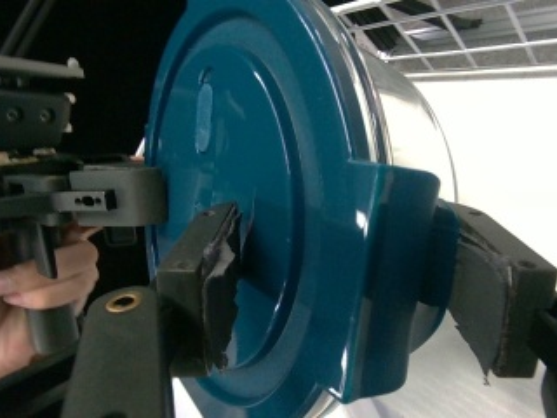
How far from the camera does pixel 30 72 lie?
207 mm

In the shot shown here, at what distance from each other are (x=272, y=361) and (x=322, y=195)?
0.047 m

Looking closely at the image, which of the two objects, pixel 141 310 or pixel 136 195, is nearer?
pixel 141 310

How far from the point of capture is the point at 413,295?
0.072 m

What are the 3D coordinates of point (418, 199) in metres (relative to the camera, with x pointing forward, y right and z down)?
(0.068, 0.026, -0.002)

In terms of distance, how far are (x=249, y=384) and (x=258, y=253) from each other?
1.61 inches

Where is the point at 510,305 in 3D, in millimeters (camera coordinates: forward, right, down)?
(62, 40, 17)

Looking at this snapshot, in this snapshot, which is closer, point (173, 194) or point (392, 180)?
point (392, 180)

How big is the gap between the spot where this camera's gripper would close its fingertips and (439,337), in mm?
266

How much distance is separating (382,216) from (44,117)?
21.9cm

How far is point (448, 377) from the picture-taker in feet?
1.013

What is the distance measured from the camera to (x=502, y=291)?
63 millimetres

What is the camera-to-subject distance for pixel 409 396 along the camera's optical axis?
1.076 feet

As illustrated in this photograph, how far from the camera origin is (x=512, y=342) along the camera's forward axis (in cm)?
6.3

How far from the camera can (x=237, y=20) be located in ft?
0.354

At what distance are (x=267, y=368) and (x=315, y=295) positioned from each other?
0.109 feet

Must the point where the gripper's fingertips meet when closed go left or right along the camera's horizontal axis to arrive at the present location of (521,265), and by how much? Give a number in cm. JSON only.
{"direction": "right", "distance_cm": 2.5}

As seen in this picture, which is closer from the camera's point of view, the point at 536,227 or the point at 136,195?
the point at 136,195

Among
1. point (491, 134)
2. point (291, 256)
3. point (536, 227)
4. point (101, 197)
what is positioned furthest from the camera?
point (491, 134)

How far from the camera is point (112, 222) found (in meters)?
0.168

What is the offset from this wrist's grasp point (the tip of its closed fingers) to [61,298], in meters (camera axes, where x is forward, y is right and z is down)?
(0.110, -0.138, 0.044)

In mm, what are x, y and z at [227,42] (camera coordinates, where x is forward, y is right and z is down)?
(116, -15, -51)

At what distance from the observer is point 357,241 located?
0.067 meters

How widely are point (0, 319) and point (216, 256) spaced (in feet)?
0.718

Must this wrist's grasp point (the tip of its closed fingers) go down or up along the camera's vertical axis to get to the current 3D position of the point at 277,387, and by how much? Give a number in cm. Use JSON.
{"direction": "down", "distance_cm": 3.8}

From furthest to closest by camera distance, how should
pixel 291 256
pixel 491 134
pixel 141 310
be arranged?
pixel 491 134
pixel 291 256
pixel 141 310

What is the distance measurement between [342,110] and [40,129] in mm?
205
